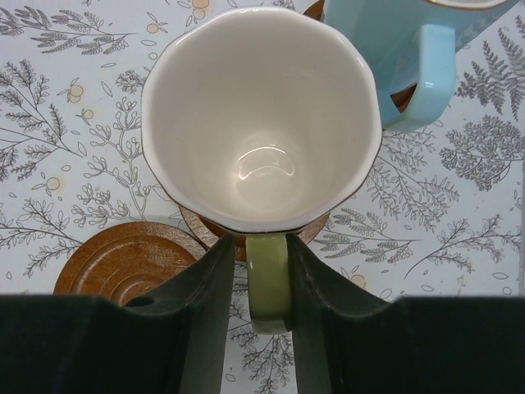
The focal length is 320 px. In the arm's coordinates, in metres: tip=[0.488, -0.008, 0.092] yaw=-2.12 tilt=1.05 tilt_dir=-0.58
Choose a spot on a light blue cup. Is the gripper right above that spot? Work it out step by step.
Light blue cup: at (408, 40)
Going straight down, the gripper lands at: (259, 242)
Offset right in the picture: about 0.064 m
Offset up in the picture: about 0.089 m
Picture right, in the arm's axes = (cos(yaw), sin(yaw)) = (cos(-2.12), sin(-2.12)) = (-0.522, -0.853)
Picture up, in the arm's axes = (-sin(yaw), cos(yaw)) = (0.853, -0.522)
Move = offset right * picture right + offset up * picture up = 0.064 * (-0.522, -0.853) + 0.089 * (0.853, -0.522) = (0.043, -0.101) m
New position = tip + move = (0.488, -0.008) + (0.043, -0.101) = (0.531, -0.109) m
Distance to move = sqrt(0.043^2 + (-0.101)^2) = 0.110 m
Lined up (within 0.02 m)? 0.110 >= 0.02, so no
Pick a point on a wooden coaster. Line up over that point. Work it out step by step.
Wooden coaster: at (130, 258)
Going straight down, the gripper lands at: (259, 242)
Offset right in the picture: about -0.082 m
Offset up in the picture: about -0.008 m
Picture right, in the arm's axes = (cos(yaw), sin(yaw)) = (cos(-2.12), sin(-2.12)) = (-0.522, -0.853)
Picture up, in the arm's axes = (-sin(yaw), cos(yaw)) = (0.853, -0.522)
Move = offset right * picture right + offset up * picture up = -0.082 * (-0.522, -0.853) + (-0.008) * (0.853, -0.522) = (0.036, 0.074) m
New position = tip + move = (0.488, -0.008) + (0.036, 0.074) = (0.524, 0.066) m
Distance to move = sqrt(0.036^2 + 0.074^2) = 0.082 m
Already lined up (within 0.02 m)? 0.082 >= 0.02, so no
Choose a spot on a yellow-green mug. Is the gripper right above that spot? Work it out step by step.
Yellow-green mug: at (261, 123)
Going straight down, the gripper lands at: (259, 242)
Offset right in the picture: about 0.000 m
Offset up in the picture: about 0.057 m
Picture right, in the arm's axes = (cos(yaw), sin(yaw)) = (cos(-2.12), sin(-2.12)) = (-0.522, -0.853)
Picture up, in the arm's axes = (-sin(yaw), cos(yaw)) = (0.853, -0.522)
Move = offset right * picture right + offset up * picture up = 0.000 * (-0.522, -0.853) + 0.057 * (0.853, -0.522) = (0.049, -0.030) m
New position = tip + move = (0.488, -0.008) + (0.049, -0.030) = (0.537, -0.038) m
Distance to move = sqrt(0.049^2 + (-0.030)^2) = 0.057 m
Lined up (within 0.02 m)? 0.057 >= 0.02, so no
